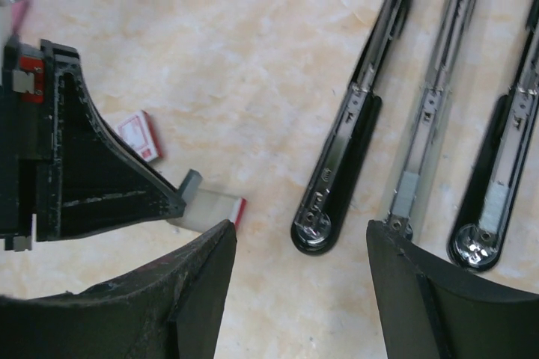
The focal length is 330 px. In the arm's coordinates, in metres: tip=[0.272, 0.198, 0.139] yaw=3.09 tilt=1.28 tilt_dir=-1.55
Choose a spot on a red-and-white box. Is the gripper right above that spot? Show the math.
Red-and-white box: at (135, 132)
Where the gripper would land: (342, 267)
Gap right in the image ≈ -0.220 m
Gap up in the image ≈ 0.149 m
Image right, in the arm's axes = (cos(yaw), sin(yaw)) = (cos(3.09), sin(3.09)) = (-0.999, 0.052)
Image up, in the arm's axes = (-sin(yaw), cos(yaw)) = (-0.052, -0.999)
Move = gap right · image right + gap up · image up = -0.220 · (-0.999, 0.052) + 0.149 · (-0.052, -0.999) = (0.212, -0.160) m
Target = tip + move = (0.272, 0.198) + (0.212, -0.160) = (0.484, 0.038) m
Distance to move = √(0.212² + (-0.160)²) = 0.266 m
Lined up (within 0.02 m)? 0.266 ≥ 0.02, so no
